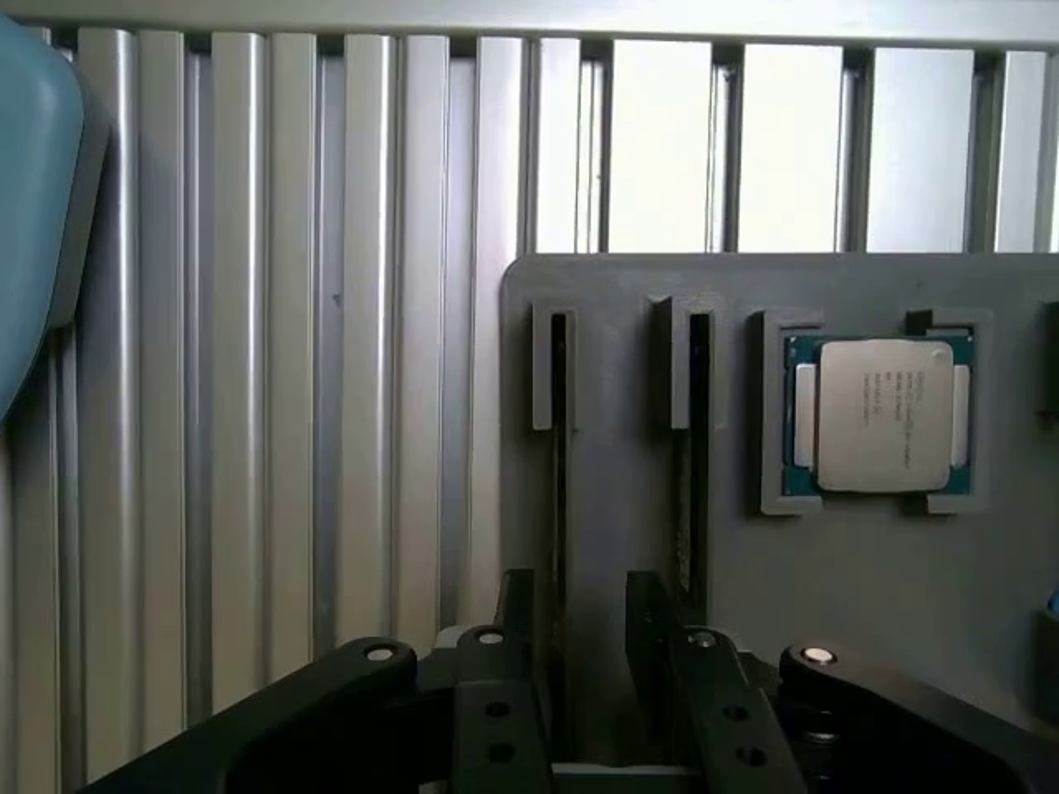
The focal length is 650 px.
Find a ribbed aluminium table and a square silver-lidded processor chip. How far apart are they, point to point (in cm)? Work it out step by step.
Ribbed aluminium table: at (250, 414), depth ≈ 20.2 cm
Square silver-lidded processor chip: at (879, 414), depth ≈ 17.9 cm
Gap across the image ≈ 18.3 cm
Depth gap = 20.2 - 17.9 = 2.3 cm
Straight-line distance = √(gap across the image² + depth gap²) = √(18.3² + 2.3²) = 18.4 cm
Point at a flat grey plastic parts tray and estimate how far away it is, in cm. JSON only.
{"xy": [616, 480], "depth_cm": 19.5}
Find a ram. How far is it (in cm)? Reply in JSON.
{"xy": [556, 498], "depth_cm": 18.9}
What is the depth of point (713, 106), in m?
0.200
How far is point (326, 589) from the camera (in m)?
0.205
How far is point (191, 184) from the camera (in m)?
0.200
